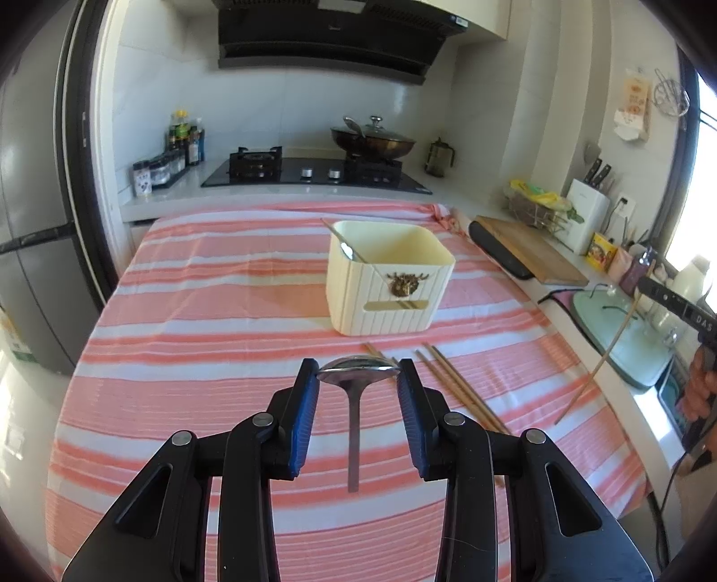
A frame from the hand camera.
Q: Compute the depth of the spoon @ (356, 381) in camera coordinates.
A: 124 mm
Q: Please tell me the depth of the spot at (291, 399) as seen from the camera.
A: 85 mm
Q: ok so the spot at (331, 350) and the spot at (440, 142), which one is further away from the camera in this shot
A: the spot at (440, 142)
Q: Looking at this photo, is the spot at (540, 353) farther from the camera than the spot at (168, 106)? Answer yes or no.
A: no
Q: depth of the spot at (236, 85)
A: 851 mm
